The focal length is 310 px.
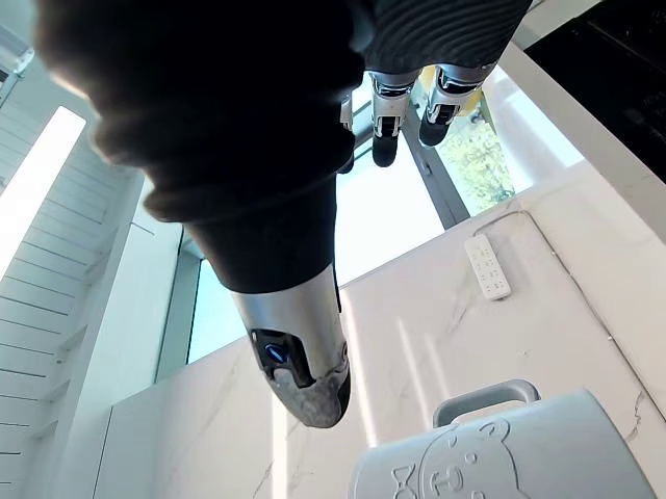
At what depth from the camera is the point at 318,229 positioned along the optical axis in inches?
2.48

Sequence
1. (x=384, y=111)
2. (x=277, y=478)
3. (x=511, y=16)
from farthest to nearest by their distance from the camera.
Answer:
1. (x=277, y=478)
2. (x=384, y=111)
3. (x=511, y=16)

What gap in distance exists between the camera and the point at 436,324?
94.2 centimetres

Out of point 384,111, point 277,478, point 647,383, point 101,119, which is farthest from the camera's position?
point 277,478

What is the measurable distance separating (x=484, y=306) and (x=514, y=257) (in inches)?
6.22

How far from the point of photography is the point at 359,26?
5.7cm

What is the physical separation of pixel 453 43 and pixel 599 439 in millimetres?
130

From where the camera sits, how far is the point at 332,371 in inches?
3.04

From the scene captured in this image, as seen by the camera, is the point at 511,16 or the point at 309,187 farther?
the point at 511,16

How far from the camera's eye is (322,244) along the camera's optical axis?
2.58 inches

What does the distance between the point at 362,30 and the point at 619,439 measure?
0.450 ft

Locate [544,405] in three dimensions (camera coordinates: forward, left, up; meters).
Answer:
(0.116, -0.081, -0.054)

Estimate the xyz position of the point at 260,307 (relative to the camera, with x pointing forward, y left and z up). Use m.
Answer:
(0.067, 0.014, -0.010)

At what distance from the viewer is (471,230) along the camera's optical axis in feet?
3.423

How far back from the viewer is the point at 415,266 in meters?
1.092

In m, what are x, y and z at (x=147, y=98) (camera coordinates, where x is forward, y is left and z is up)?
(0.045, 0.026, 0.023)

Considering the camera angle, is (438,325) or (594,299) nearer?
(594,299)

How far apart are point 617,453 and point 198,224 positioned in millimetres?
135

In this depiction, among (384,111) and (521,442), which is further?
(384,111)

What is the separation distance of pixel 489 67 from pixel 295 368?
0.386 ft

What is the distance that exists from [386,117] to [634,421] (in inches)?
29.09

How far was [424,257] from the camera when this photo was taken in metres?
1.092

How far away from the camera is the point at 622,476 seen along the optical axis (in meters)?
0.089
